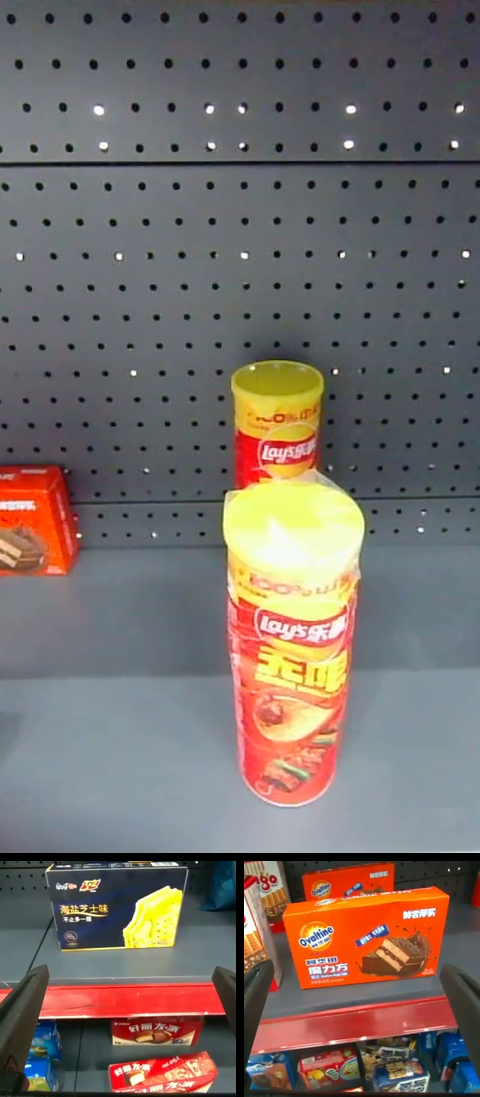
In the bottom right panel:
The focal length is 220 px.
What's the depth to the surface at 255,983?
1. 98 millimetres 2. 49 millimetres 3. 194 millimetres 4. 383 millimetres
1

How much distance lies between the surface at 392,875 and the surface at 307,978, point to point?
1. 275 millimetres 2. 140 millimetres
1

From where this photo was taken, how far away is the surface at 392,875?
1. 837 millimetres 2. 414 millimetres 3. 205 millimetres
2

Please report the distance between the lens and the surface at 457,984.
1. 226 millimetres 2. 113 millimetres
2

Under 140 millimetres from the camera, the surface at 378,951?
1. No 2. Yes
1

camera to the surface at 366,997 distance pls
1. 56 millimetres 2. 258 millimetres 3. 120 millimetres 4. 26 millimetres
2

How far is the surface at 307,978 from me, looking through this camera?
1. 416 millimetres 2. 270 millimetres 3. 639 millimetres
2

